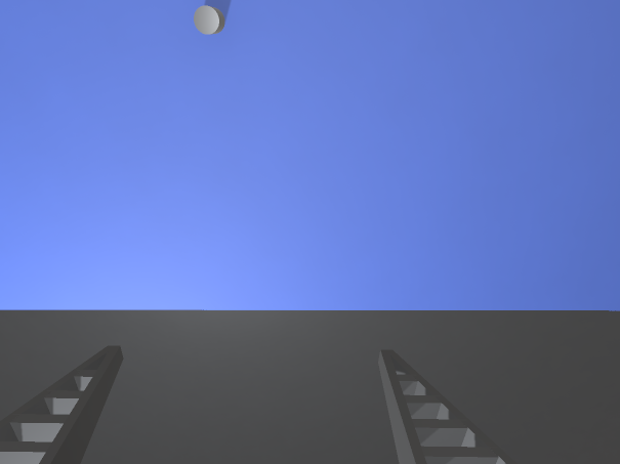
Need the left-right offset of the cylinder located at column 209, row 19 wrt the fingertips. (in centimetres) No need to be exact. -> Maybe 5 centimetres left.
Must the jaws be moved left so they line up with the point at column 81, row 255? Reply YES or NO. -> YES.
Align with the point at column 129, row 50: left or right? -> Going by the photo, left.
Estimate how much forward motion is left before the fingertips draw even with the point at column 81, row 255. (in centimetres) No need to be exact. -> About 30 centimetres along the axis.
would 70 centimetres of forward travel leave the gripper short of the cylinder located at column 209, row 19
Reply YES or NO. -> NO.
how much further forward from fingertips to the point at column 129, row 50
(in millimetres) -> 308 millimetres or so.
